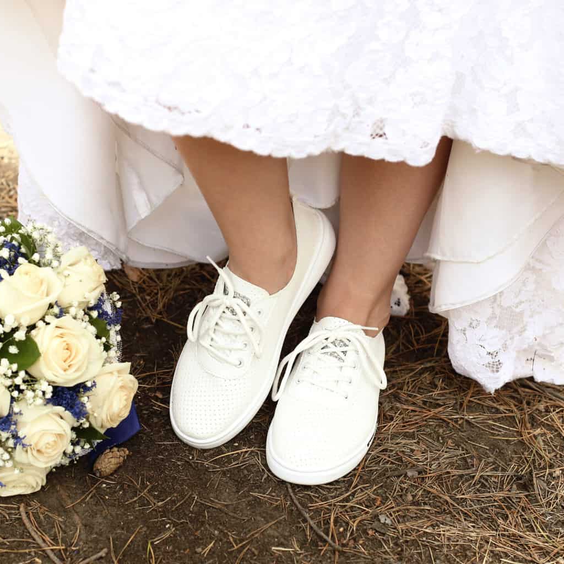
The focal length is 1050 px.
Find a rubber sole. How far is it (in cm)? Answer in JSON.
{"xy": [274, 363], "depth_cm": 93.4}
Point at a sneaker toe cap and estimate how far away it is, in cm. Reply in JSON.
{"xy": [317, 437], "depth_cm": 88.1}
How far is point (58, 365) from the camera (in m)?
0.798
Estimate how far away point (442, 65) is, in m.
0.757
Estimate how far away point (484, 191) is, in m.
0.867
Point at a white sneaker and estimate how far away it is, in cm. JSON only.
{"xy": [242, 342], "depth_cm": 91.4}
